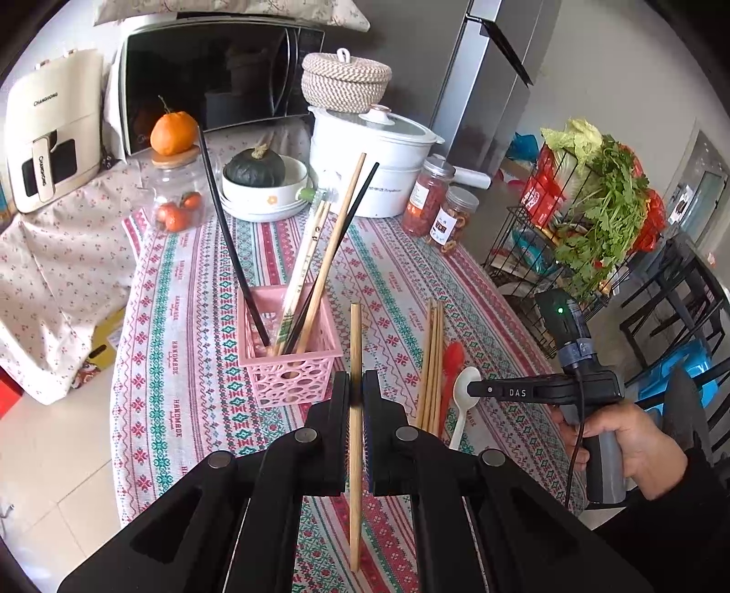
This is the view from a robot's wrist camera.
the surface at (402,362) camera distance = 33 centimetres
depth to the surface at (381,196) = 47 centimetres
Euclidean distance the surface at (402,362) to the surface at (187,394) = 25 centimetres
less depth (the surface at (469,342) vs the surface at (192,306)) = the surface at (192,306)
